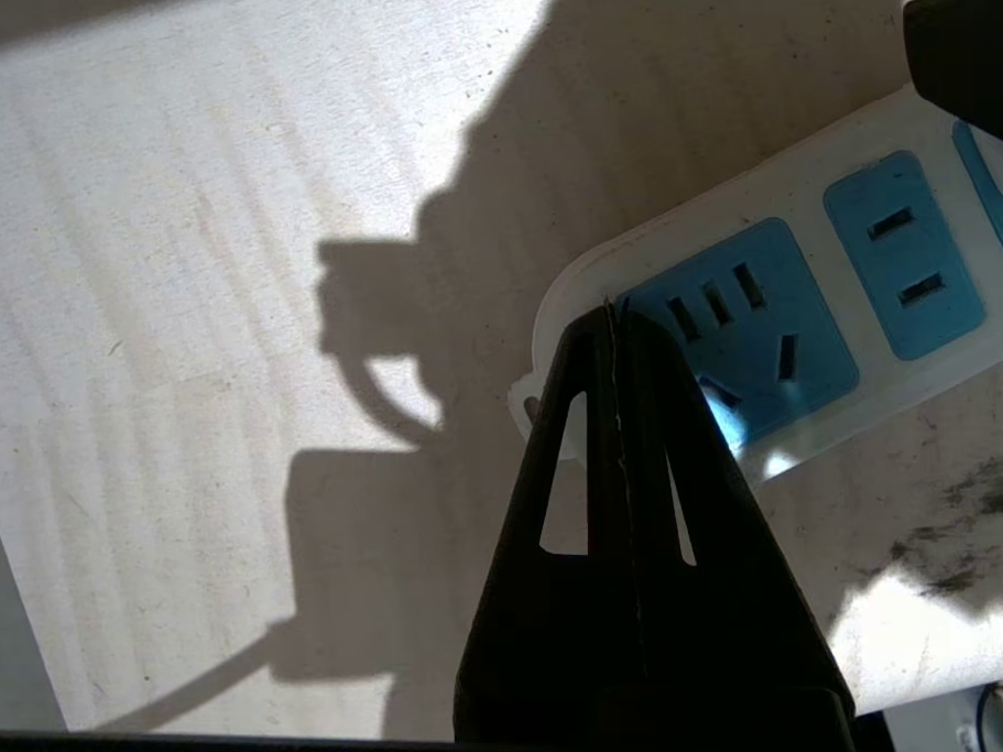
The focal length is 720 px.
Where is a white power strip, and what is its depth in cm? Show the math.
Location: (777, 192)
Endpoints: (775, 156), (898, 411)
Span in the image = sqrt((898 - 775)**2 + (411 - 156)**2) = 283 px
Real span ~ 5.3 cm
Distance = focal length * real span / span in the image = 720 * 5.3 / 283 = 13.5 cm
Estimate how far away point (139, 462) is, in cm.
16.7
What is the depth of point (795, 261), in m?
0.134
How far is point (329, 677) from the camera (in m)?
0.177
